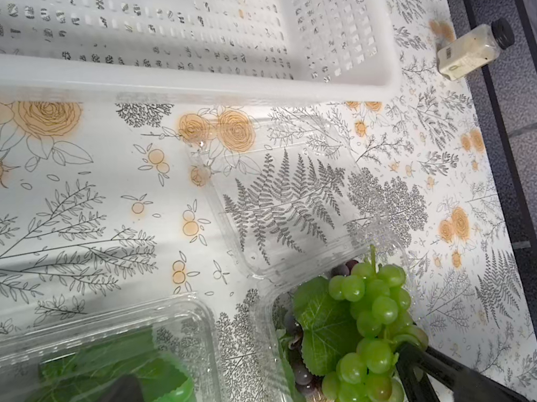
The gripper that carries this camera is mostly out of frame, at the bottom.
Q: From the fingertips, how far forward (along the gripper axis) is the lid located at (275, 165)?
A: ~26.5cm
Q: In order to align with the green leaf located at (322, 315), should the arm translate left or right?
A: right
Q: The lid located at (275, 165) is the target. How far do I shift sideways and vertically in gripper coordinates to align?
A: 1.7cm left, 6.0cm down
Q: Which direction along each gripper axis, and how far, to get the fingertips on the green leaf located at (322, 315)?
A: 2.2cm right, 12.2cm down, 14.2cm forward
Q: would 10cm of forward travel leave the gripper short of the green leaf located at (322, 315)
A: yes
